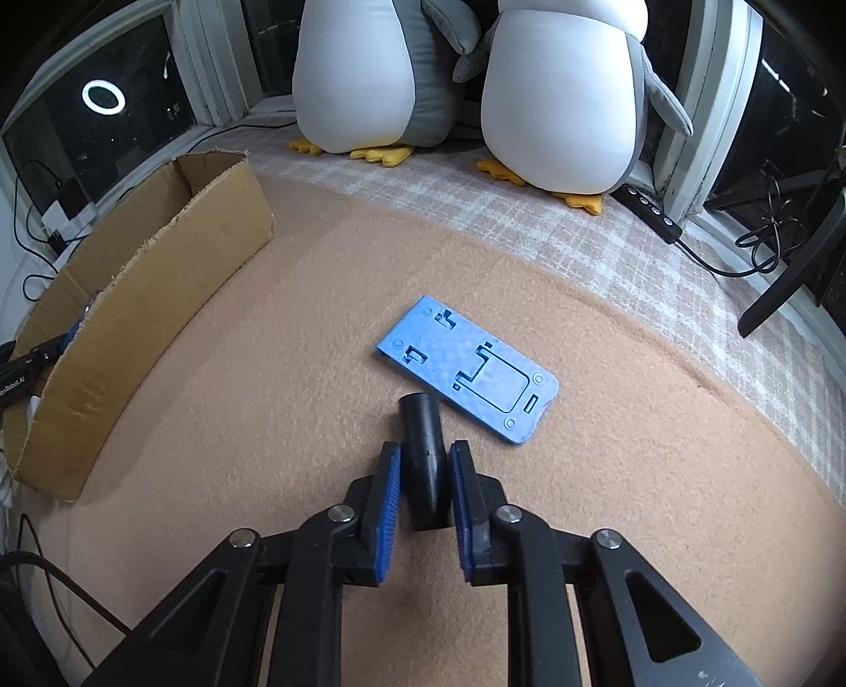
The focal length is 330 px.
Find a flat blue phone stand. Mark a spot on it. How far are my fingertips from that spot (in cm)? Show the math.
Where the fingertips would meet: pixel (427, 457), depth ≈ 12.9 cm
Flat blue phone stand: pixel (476, 381), depth ≈ 13.6 cm
Forward = object depth - fingertip depth = 13.6 - 12.9 = 0.7 cm
Right of the fingertips ≈ 2.1 cm
Down from the fingertips ≈ -3.1 cm
Total distance = √(forward² + right² + down²) = √(0.7² + 2.1² + (-3.1)²) = 3.8 cm
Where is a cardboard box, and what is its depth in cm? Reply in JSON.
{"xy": [159, 286], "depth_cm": 13.1}
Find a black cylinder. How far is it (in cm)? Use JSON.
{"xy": [421, 423], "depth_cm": 12.1}
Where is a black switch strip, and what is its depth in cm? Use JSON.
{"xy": [653, 212], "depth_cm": 19.3}
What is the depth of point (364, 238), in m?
0.191
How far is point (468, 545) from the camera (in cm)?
7.2
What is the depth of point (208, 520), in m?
0.115
